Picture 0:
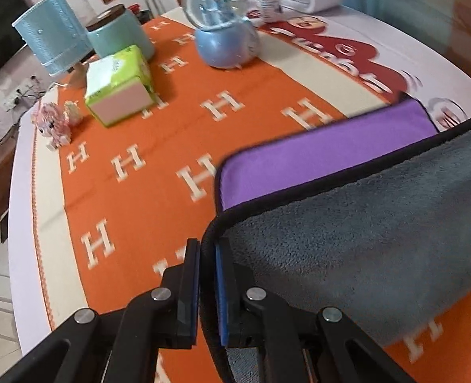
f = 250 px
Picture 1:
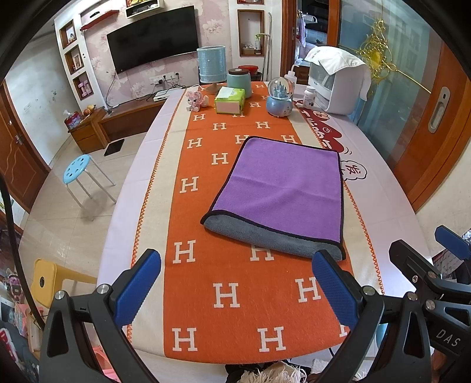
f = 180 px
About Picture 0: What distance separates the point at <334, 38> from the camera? 36.5 centimetres
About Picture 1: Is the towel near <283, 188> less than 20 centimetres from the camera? nope
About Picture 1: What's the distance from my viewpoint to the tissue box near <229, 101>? 60.8 centimetres
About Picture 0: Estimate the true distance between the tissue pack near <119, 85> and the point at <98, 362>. 35.3 centimetres
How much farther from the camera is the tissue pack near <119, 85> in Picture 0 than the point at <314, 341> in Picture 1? 8.5 centimetres
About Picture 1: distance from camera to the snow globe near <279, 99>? 57.7 centimetres
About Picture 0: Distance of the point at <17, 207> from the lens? 32.7 centimetres
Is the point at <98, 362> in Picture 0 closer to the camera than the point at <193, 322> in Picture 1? yep
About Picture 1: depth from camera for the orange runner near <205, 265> 32.5 centimetres
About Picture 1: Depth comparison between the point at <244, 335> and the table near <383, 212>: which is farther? the table near <383, 212>
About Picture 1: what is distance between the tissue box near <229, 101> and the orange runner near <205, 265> 56.8 centimetres
